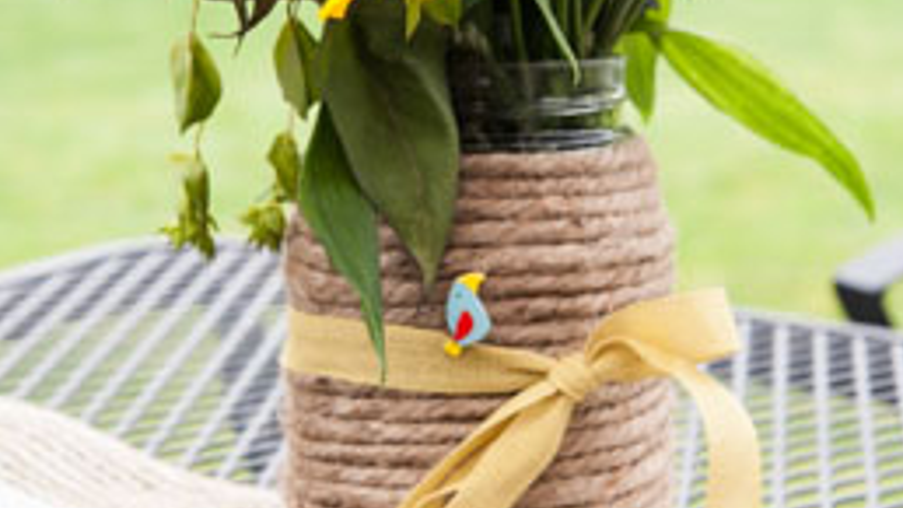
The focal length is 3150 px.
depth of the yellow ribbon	29.4 inches
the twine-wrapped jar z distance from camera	30.0 inches
